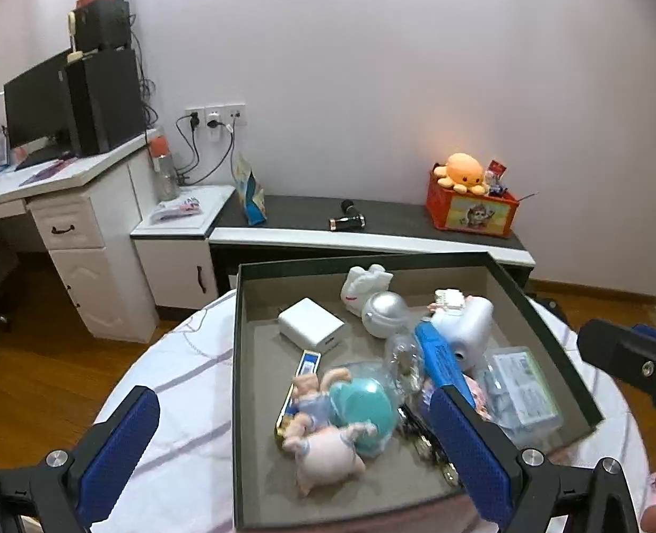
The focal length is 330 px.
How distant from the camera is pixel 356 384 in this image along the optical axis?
22.5cm

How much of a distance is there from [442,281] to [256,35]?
3.630 ft

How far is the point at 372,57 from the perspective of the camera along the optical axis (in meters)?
1.003

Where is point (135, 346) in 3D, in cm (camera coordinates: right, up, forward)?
(-76.7, -31.4, 111.9)

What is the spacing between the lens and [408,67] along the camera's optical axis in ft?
3.334

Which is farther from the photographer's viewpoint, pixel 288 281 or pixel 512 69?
pixel 512 69

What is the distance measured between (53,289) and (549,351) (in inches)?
80.19

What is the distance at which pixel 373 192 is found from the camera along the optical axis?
4.299ft

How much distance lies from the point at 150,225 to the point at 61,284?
0.955 meters

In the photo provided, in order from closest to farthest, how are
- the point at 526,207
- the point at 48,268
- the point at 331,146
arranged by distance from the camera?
the point at 331,146 → the point at 526,207 → the point at 48,268

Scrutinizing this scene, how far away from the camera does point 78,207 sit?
2.490ft

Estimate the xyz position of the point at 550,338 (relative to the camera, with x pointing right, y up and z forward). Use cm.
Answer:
(20.9, -6.0, 24.7)

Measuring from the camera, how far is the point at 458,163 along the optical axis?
3.440ft

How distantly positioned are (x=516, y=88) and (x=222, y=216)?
127.6 centimetres

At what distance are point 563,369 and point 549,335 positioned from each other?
3.6 centimetres

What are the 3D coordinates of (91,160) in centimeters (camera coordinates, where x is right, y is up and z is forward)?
(-74.7, 36.7, 81.6)

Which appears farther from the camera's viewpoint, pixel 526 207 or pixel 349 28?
pixel 526 207

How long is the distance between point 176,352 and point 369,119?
1.115 metres

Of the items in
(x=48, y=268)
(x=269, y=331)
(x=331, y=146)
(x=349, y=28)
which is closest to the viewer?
(x=269, y=331)

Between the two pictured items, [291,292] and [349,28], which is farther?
[349,28]

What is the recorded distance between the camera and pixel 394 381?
0.792 ft

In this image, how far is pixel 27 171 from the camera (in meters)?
0.868

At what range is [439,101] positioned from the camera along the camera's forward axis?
1085 millimetres
